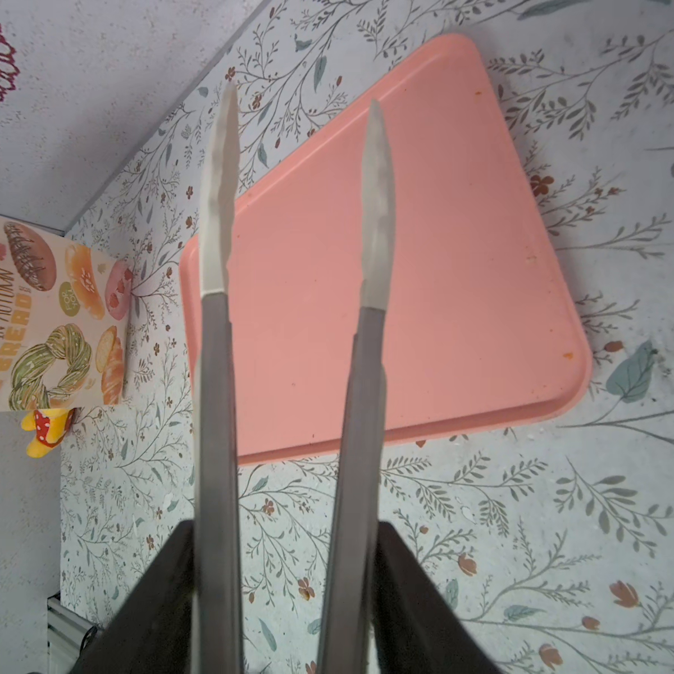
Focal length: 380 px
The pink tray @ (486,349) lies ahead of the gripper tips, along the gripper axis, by 0.159 meters.
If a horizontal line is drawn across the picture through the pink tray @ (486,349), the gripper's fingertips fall below it.
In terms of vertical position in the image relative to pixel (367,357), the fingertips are further down.
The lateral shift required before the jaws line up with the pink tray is 0.138 meters to the right.
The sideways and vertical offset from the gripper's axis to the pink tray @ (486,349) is 0.138 meters to the right and 0.040 meters down.
